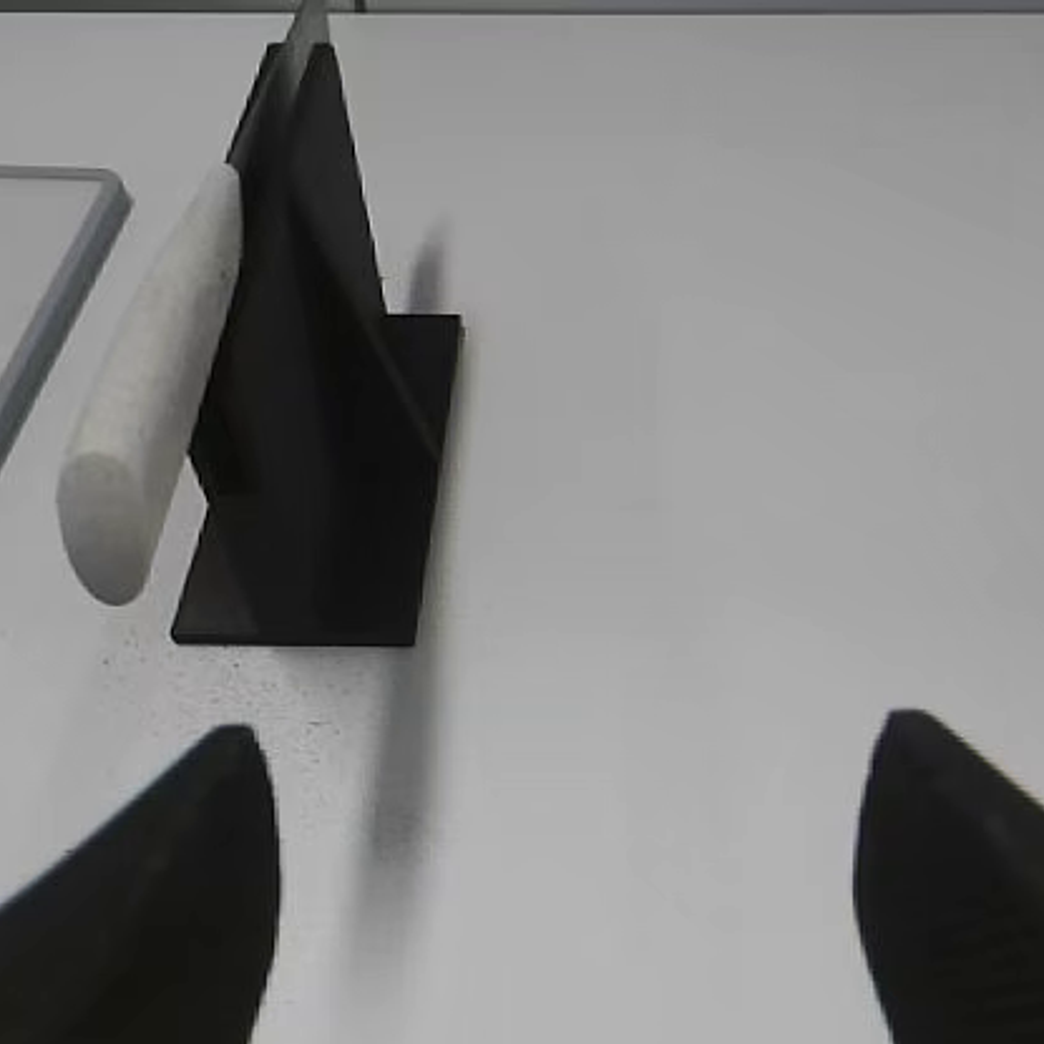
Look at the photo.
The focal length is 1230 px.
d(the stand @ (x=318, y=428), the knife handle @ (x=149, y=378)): 12 centimeters.
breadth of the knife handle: 2 centimeters.
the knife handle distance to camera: 27 centimeters.
